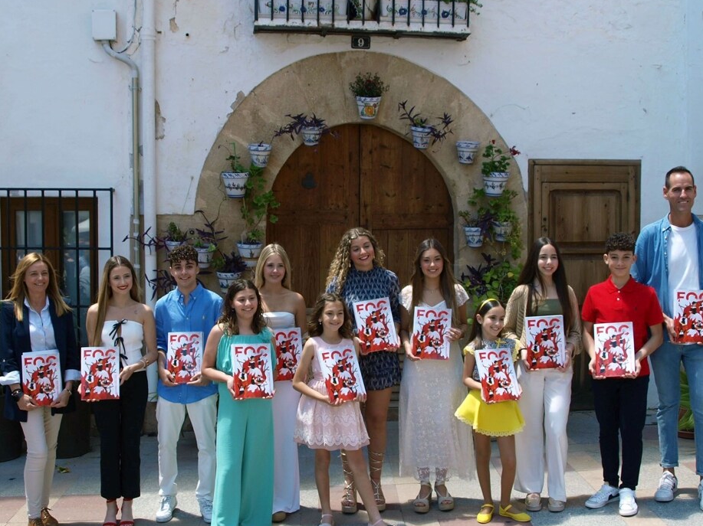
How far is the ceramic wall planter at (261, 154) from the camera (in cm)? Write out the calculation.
Opposite edges: (262, 142), (262, 169)
Physical span ≈ 21.7 cm
Apparent span = 169 - 142 = 27 px
Focal length ≈ 890 px
Distance from the camera = focal length × physical span / apparent span = 890 × 21.7 / 27 = 715.3 cm
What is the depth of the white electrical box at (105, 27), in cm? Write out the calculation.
Opposite edges: (104, 9), (104, 41)
Physical span ≈ 25.6 cm
Apparent span = 41 - 9 = 32 px
Distance from the camera = focal length × physical span / apparent span = 890 × 25.6 / 32 = 712.0 cm
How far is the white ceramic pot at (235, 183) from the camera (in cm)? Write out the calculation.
Opposite edges: (221, 176), (249, 176)
Physical span ≈ 22.4 cm
Apparent span = 249 - 221 = 28 px
Distance from the camera = focal length × physical span / apparent span = 890 × 22.4 / 28 = 712.0 cm
